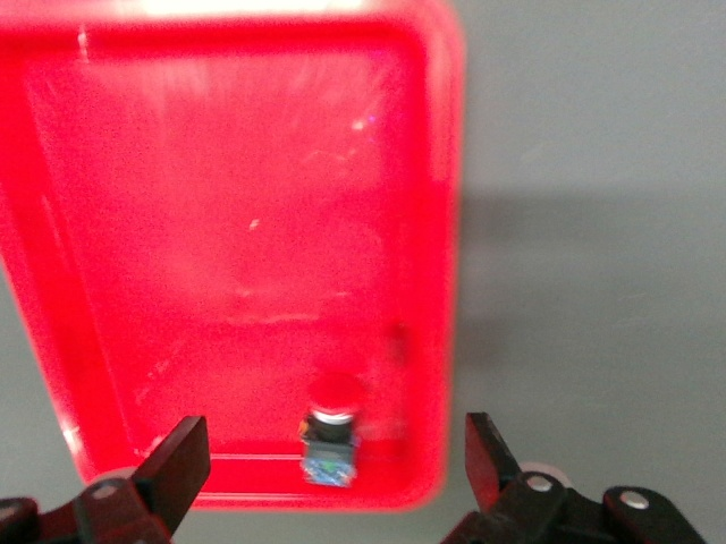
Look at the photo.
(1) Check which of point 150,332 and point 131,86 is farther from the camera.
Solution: point 150,332
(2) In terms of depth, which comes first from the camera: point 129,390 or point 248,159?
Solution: point 248,159
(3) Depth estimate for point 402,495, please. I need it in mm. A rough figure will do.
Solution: 319
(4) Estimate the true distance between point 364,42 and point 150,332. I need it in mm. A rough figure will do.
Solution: 232
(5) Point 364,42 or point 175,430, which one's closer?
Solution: point 175,430
